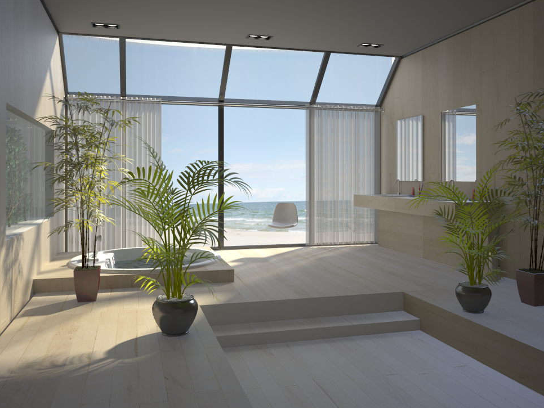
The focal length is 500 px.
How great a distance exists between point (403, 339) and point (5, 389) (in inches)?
112

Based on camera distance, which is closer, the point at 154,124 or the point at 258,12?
the point at 258,12

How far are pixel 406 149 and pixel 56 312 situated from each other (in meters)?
4.94

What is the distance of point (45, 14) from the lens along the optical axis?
4915 millimetres

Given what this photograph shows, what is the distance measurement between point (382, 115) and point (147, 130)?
353 cm

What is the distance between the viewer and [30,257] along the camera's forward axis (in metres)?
4.34

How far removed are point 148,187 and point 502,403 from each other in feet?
7.86

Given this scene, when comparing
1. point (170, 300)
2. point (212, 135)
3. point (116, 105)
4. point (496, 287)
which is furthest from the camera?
point (212, 135)

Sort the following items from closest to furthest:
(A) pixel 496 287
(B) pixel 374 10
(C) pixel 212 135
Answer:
(A) pixel 496 287 → (B) pixel 374 10 → (C) pixel 212 135

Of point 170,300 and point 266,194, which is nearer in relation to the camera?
point 170,300

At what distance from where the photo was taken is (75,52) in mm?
15412

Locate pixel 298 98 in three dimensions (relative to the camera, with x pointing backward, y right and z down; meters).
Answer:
(-17.46, 0.95, -3.72)

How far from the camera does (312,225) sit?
738 cm

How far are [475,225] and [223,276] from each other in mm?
2375

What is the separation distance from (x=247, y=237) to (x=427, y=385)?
14538 mm

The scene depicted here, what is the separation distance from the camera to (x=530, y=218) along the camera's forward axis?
13.4ft

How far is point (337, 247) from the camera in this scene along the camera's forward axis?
7.32 m

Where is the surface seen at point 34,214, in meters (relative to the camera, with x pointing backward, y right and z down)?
(-4.71, -2.25, 0.10)

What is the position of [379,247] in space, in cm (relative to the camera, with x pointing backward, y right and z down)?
(-733, 156, 64)

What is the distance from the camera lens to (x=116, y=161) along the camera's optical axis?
659 centimetres

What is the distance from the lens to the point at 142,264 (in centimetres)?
580

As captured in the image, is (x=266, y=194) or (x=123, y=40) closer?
(x=123, y=40)

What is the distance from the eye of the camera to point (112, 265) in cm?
576
